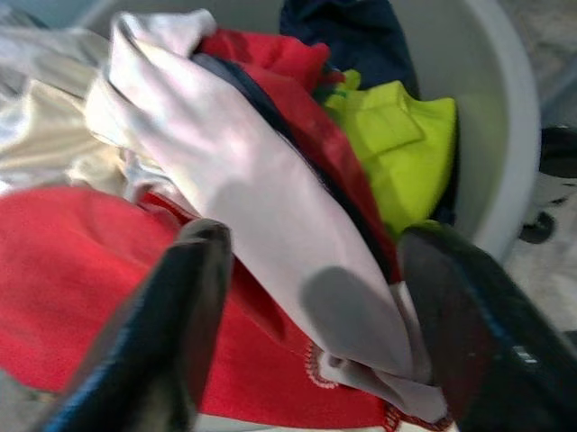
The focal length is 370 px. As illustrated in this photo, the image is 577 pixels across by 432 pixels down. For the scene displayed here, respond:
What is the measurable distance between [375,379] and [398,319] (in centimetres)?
2.0

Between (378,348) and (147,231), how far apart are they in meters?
0.117

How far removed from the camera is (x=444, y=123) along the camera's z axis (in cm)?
24.2

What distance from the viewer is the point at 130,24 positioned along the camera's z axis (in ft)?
0.715

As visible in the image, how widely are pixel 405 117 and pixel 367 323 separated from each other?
170mm

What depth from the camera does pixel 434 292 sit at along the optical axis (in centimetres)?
8.4

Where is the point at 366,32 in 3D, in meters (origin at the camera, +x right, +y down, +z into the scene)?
(0.059, -0.144, 0.281)

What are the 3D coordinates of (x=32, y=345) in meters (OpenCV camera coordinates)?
(-0.116, 0.057, 0.161)

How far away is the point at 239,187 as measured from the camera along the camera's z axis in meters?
0.151

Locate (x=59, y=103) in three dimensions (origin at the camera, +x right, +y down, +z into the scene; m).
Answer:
(-0.152, -0.075, 0.236)

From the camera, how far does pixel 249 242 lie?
0.139m

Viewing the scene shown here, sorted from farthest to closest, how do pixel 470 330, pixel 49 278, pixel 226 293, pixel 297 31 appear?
1. pixel 297 31
2. pixel 49 278
3. pixel 226 293
4. pixel 470 330

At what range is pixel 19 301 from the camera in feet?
0.554

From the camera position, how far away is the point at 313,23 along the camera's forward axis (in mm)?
292

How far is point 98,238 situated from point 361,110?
18.4 centimetres

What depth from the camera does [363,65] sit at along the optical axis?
11.26 inches

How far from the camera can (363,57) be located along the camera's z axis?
286mm

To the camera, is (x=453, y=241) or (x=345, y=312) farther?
(x=345, y=312)

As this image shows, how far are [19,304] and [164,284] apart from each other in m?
0.147

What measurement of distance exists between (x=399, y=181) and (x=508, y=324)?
0.181m

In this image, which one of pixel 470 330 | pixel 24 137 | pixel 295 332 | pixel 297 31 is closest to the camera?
pixel 470 330

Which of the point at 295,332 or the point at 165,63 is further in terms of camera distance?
the point at 165,63

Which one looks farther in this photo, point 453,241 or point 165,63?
point 165,63
